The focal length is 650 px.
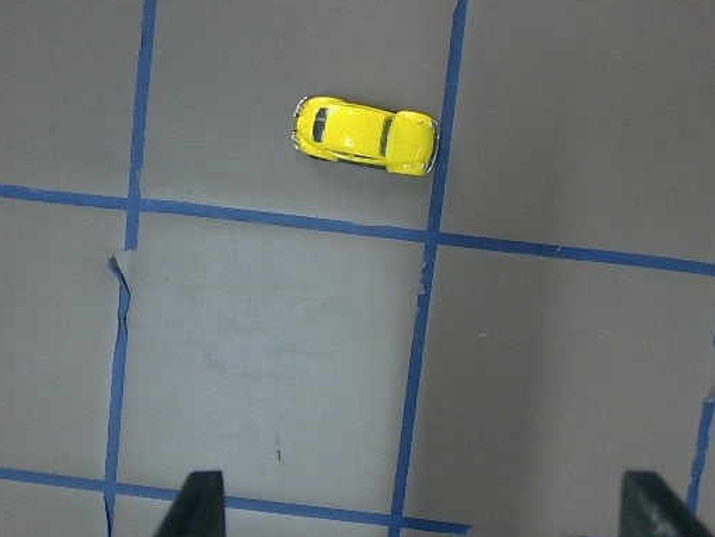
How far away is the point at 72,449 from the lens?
0.549 m

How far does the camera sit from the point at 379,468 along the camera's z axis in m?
0.542

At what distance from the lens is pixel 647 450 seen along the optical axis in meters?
0.533

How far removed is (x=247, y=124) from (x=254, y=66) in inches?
1.77

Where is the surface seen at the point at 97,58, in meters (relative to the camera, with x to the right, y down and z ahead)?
(-0.205, -0.166, 0.509)

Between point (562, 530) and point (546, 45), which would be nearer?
point (546, 45)

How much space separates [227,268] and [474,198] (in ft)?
0.676

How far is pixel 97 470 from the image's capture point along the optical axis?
0.550m

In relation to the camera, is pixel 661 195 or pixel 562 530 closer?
pixel 661 195

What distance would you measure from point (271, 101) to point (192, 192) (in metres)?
0.096

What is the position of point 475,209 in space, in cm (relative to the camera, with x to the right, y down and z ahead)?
(9.5, -4.7, 51.5)

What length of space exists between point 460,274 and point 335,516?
0.748 ft

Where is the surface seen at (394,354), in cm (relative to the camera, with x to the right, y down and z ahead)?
(3.0, 7.0, 53.0)

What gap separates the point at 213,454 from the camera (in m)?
0.545

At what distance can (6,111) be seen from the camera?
0.517 m

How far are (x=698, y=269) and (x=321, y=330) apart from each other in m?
0.306

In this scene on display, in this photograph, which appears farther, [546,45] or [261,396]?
[261,396]

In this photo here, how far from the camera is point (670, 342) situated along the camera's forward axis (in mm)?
522

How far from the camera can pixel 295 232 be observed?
1.712 feet

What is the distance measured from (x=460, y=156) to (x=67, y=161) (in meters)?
0.313

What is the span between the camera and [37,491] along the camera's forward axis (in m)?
0.554
